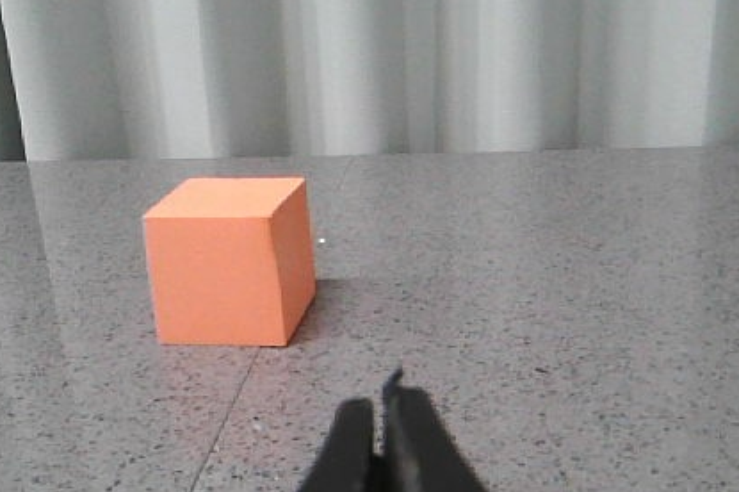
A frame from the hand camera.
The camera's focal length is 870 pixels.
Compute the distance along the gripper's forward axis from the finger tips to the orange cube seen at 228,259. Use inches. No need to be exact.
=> 10 in in the pointing direction.
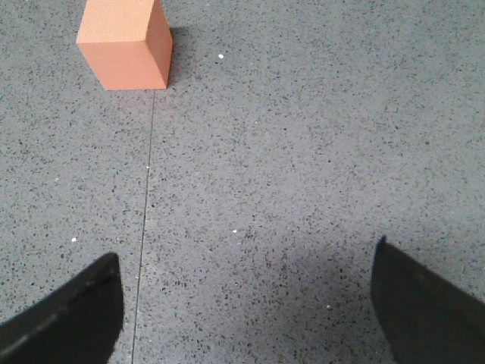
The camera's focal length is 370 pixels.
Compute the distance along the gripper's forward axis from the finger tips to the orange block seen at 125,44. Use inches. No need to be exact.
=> 9 in in the pointing direction.
